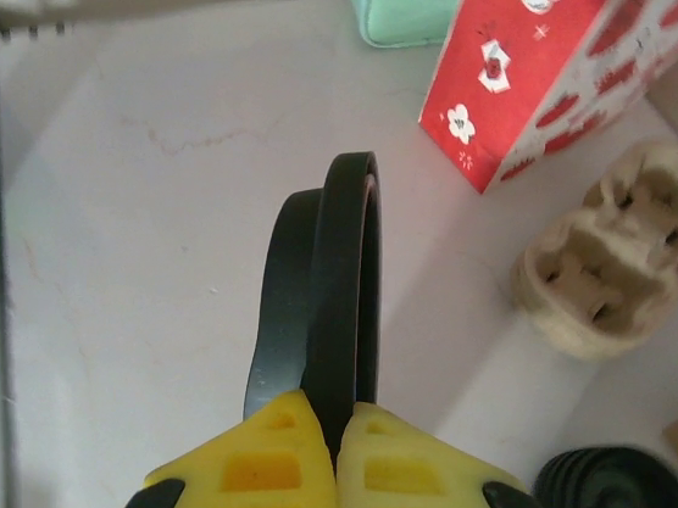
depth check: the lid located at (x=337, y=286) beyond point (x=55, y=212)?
no

